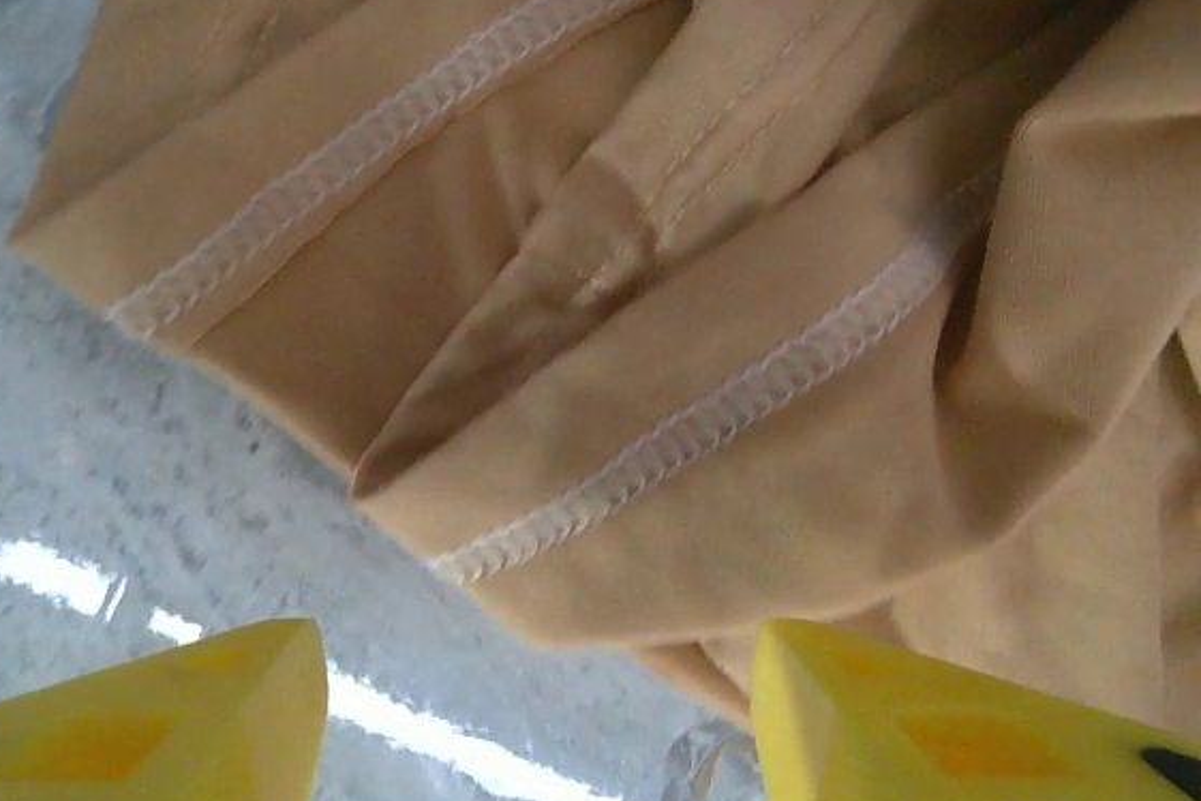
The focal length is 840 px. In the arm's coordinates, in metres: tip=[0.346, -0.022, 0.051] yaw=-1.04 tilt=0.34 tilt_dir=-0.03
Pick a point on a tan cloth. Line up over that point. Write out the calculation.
Tan cloth: pixel (713, 279)
Going straight down, the gripper lands at: (518, 610)
Offset right in the image ≈ 0.025 m
Offset up in the image ≈ 0.041 m
Image right, in the arm's axes = (cos(yaw), sin(yaw)) = (cos(-1.04), sin(-1.04)) = (0.506, -0.862)
Image up, in the arm's axes = (-sin(yaw), cos(yaw)) = (0.862, 0.506)
Move = offset right * image right + offset up * image up = 0.025 * (0.506, -0.862) + 0.041 * (0.862, 0.506) = (0.048, -0.001) m
New position = tip + move = (0.346, -0.022) + (0.048, -0.001) = (0.394, -0.023) m
Distance to move = sqrt(0.048^2 + (-0.001)^2) = 0.048 m
Lined up to begin with (within 0.02 m)? 0.048 >= 0.02, so no
